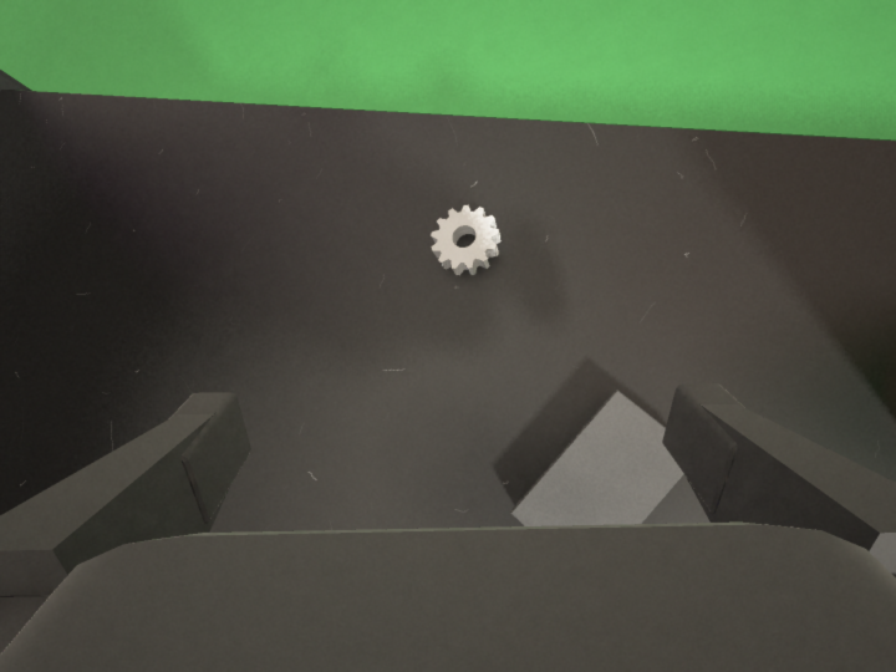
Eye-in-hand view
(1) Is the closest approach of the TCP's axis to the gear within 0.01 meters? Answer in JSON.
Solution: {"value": false}
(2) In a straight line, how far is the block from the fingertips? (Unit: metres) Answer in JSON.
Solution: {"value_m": 0.065}
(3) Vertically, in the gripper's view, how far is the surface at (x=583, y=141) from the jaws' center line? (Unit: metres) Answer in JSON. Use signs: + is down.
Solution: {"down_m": -0.053}
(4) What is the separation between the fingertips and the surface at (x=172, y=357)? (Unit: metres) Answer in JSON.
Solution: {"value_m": 0.168}
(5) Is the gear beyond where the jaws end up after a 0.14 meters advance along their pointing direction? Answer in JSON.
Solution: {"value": false}
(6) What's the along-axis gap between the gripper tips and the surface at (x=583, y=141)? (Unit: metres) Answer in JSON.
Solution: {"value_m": 0.116}
